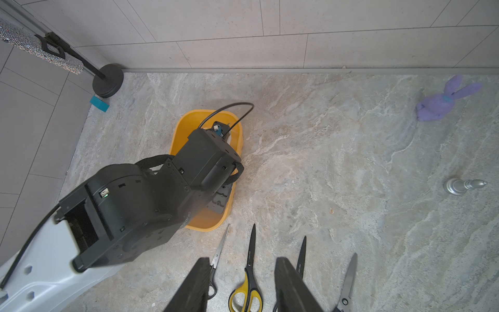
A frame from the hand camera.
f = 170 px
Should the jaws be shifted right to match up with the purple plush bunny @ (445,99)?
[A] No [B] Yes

[B]

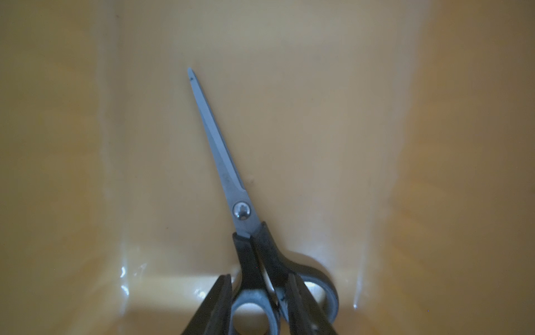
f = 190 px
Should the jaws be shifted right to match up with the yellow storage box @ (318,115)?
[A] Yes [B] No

[A]

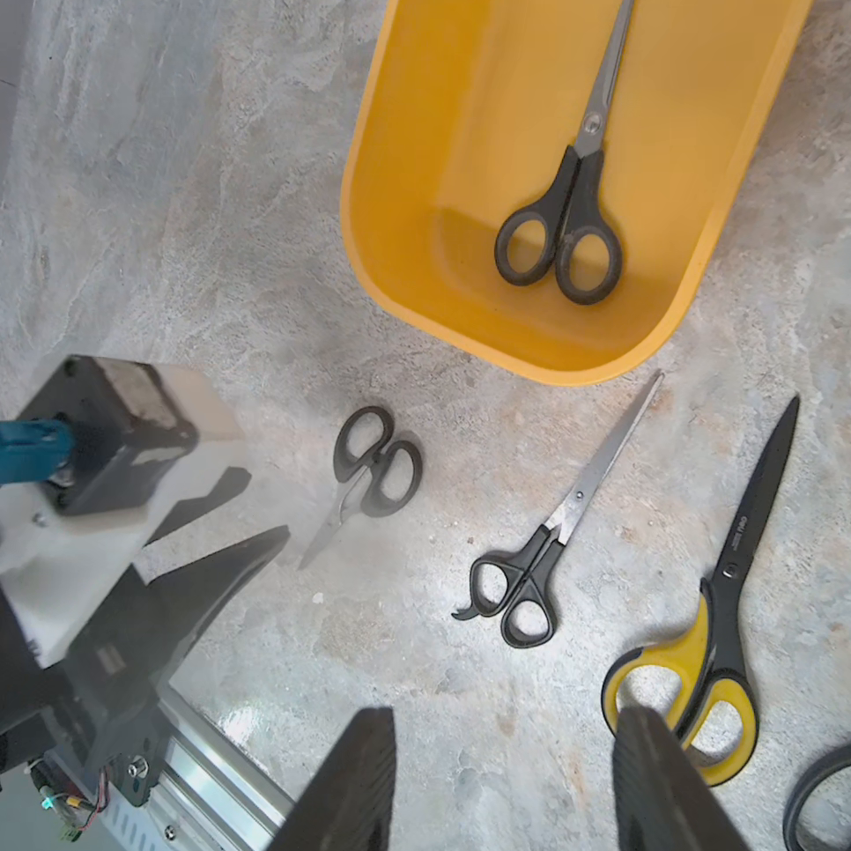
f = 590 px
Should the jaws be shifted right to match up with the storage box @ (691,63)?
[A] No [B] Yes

[B]

